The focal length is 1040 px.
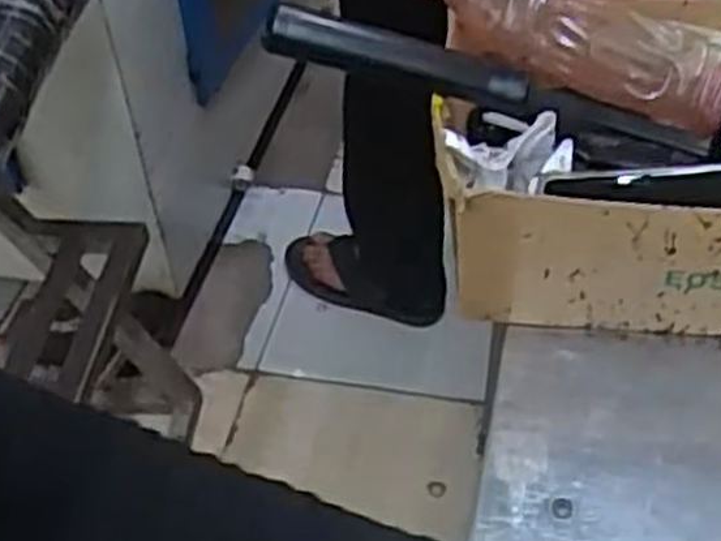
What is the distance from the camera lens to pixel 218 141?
1.529 meters

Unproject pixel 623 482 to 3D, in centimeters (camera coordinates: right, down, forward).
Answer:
(13.6, 11.0, 53.3)

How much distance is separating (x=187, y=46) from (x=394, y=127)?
313 millimetres

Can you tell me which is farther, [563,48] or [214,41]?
[214,41]

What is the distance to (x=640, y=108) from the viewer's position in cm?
61.4

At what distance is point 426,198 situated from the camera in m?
1.364

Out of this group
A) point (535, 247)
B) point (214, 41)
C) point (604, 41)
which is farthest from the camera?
point (214, 41)

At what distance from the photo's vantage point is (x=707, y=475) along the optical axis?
542 millimetres

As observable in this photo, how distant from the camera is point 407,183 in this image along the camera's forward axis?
136.5 cm

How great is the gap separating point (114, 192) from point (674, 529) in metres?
0.934

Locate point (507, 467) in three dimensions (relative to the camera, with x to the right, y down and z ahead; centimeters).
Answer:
(7.8, 10.4, 55.0)

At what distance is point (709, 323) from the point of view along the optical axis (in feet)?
1.903

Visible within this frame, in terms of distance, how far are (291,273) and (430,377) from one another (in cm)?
29.1

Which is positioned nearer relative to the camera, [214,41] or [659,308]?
[659,308]

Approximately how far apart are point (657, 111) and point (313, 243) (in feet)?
3.326

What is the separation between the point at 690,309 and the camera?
1.878 ft

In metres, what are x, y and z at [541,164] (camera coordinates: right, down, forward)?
(0.109, -0.064, 0.619)

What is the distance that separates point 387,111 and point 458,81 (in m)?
0.685

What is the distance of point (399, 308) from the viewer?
59.69 inches

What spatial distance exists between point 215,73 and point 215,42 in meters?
0.044

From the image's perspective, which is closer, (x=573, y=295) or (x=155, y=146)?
(x=573, y=295)

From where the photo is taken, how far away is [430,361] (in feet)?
4.806

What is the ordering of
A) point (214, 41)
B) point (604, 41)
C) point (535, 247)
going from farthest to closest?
point (214, 41)
point (604, 41)
point (535, 247)
